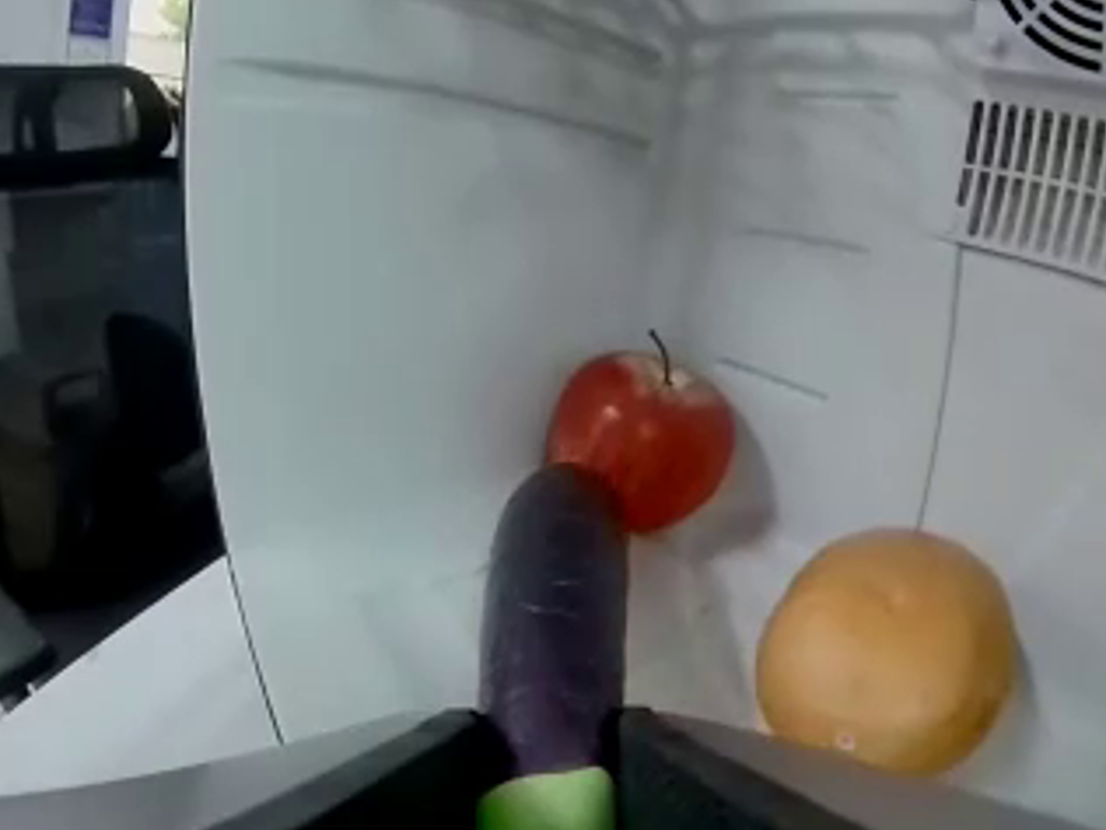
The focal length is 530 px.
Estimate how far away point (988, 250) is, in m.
0.140
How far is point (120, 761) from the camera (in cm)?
16.0
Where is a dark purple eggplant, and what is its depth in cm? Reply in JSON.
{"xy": [558, 590], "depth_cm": 11.2}
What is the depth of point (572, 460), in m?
0.220
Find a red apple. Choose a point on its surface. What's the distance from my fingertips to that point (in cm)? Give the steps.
Where the fingertips would meet: at (514, 700), depth ≈ 10.7 cm
Red apple: at (642, 432), depth ≈ 20.4 cm
Forward = object depth − fingertip depth = 20.4 − 10.7 = 9.7 cm
Right of the fingertips ≈ 4.4 cm
Down from the fingertips ≈ -6.0 cm
Distance = √(forward² + right² + down²) = √(9.7² + 4.4² + (-6.0)²) = 12.2 cm
